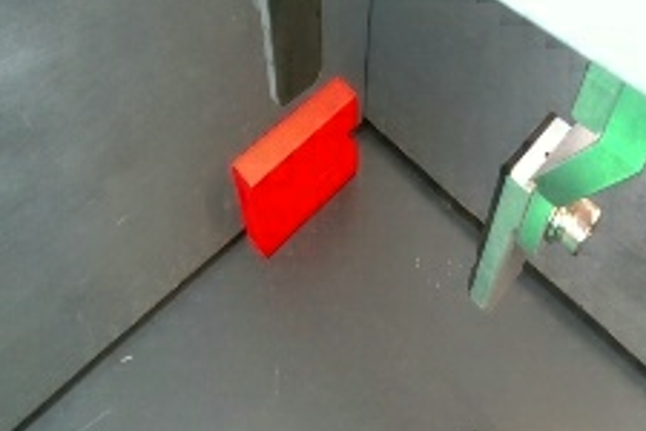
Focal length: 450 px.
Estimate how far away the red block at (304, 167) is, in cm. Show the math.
Real size ≈ 7.0 cm
Edges: (270, 131), (331, 196)
Apparent size = √((331 − 270)² + (196 − 131)²) = 89 px
Depth = focal length × real size ÷ apparent size = 450 × 7.0 ÷ 89 = 35.4 cm
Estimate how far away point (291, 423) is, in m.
0.292
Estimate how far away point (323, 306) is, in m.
0.332
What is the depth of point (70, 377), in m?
0.298
